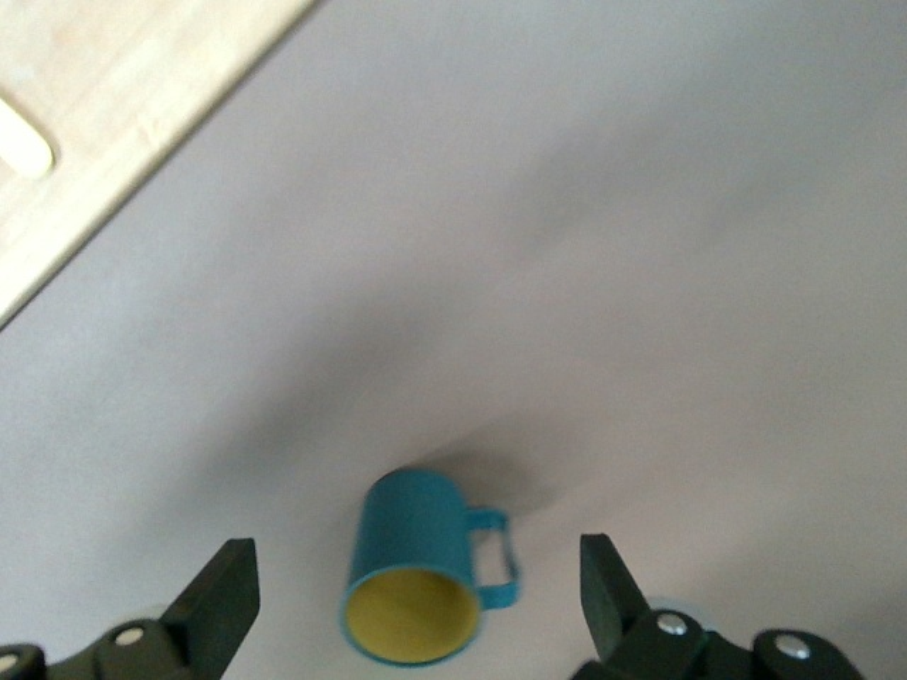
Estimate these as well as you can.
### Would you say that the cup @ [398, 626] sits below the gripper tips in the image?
Yes.

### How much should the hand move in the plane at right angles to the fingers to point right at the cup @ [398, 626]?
23 mm left and 134 mm down to line up with the cup @ [398, 626].

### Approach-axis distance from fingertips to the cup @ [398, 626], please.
156 mm along the approach axis.

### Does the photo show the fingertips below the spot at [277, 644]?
No.

